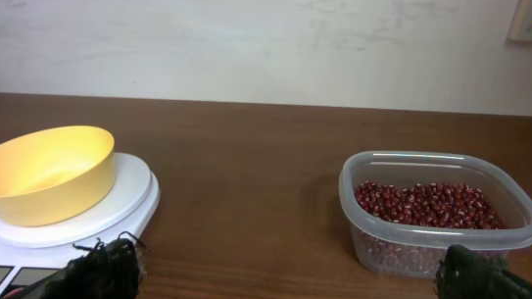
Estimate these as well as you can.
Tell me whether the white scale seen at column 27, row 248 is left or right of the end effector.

left

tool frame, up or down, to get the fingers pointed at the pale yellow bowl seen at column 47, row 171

down

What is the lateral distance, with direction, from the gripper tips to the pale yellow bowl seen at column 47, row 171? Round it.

10 inches left

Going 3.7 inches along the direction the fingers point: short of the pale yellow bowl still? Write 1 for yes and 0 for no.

1

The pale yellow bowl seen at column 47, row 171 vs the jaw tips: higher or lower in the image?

higher

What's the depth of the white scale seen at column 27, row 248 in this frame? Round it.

approx. 11 inches

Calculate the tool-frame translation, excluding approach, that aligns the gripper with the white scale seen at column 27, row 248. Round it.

9 inches left, then 5 inches down

